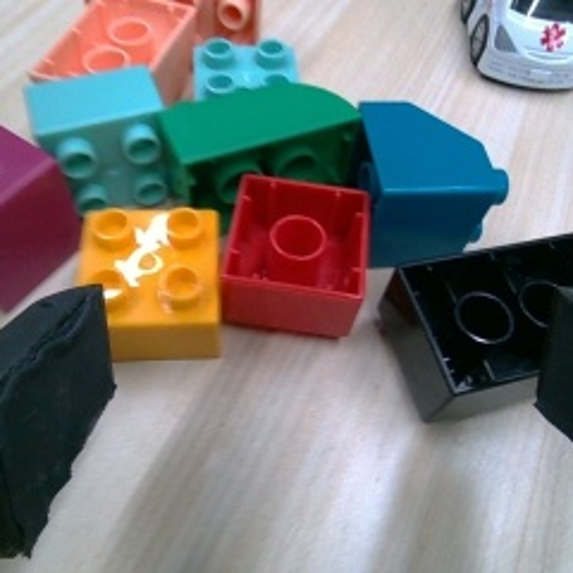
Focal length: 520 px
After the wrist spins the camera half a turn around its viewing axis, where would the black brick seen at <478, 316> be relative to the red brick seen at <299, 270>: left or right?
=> left
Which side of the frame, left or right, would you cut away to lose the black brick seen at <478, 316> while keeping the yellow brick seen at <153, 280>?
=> right
